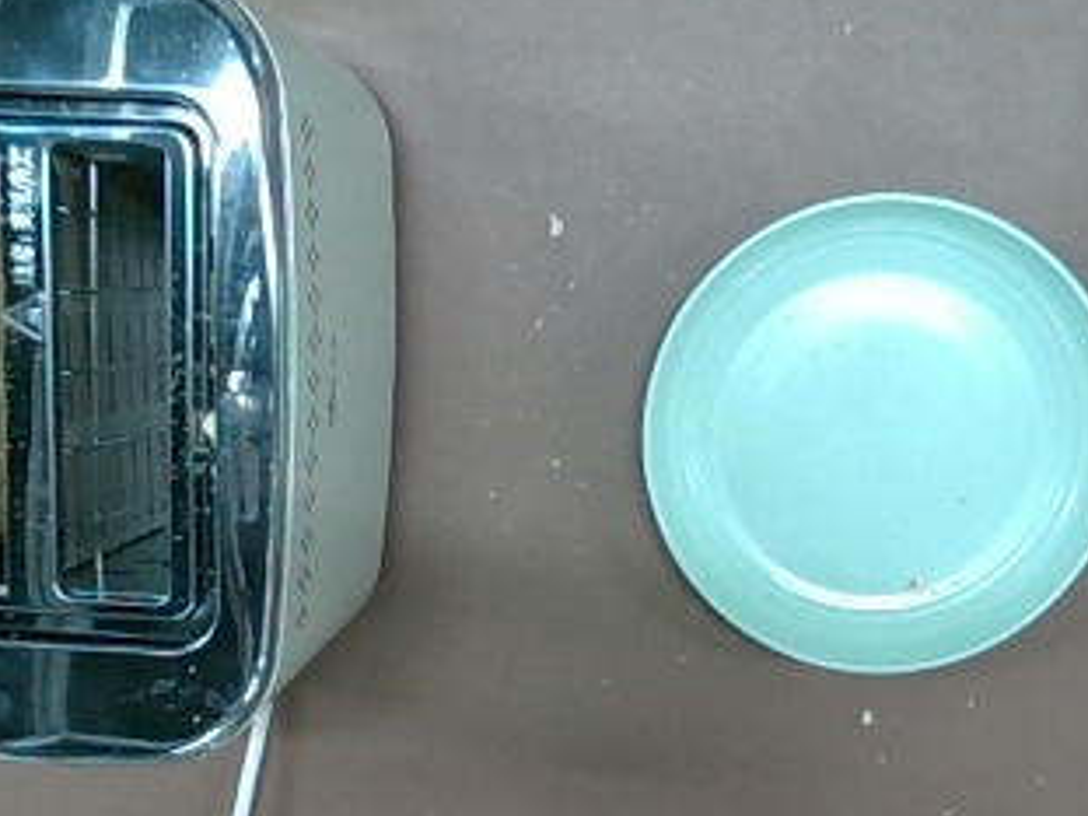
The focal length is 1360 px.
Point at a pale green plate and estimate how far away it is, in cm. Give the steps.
Position in the image: (886, 432)
Edges: (885, 197), (885, 670)
Apparent span = 670 − 197 = 473 px
Actual span ≈ 19.7 cm
Distance from the camera = focal length × actual span ÷ apparent span = 1360 × 19.7 ÷ 473 = 56.6 cm
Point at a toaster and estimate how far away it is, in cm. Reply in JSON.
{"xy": [176, 162], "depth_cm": 39.2}
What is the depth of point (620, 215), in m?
0.569
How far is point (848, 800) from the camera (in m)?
0.610
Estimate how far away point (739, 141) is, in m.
0.562
